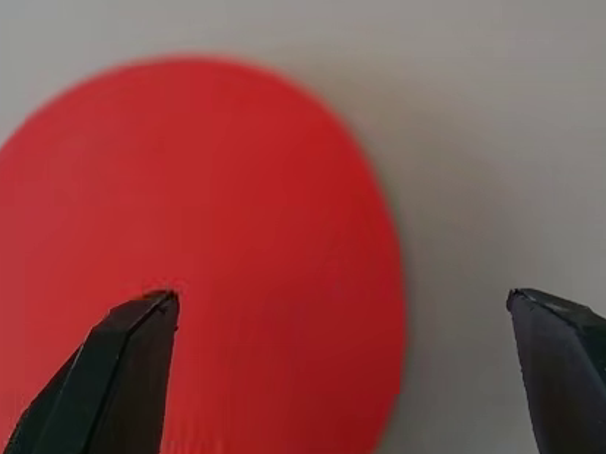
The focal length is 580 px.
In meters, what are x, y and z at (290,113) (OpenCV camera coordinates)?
(-0.004, -0.036, 0.191)

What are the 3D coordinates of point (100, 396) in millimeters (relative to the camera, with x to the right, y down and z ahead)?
(-30, 25, 82)

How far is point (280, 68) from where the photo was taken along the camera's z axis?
0.690 ft

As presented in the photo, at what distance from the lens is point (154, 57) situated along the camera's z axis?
0.20 metres

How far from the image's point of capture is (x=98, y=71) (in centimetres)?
21.3

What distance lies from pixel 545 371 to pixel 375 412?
6.4 cm

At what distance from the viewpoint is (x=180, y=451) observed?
15.6cm

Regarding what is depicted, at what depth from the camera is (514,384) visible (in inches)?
6.63

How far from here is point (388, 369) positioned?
6.36 inches

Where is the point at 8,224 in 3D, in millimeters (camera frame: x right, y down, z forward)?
(-96, -1, 186)

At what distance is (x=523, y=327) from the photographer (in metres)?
0.12

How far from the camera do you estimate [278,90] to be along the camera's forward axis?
0.636 ft

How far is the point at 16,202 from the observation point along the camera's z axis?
18.8cm
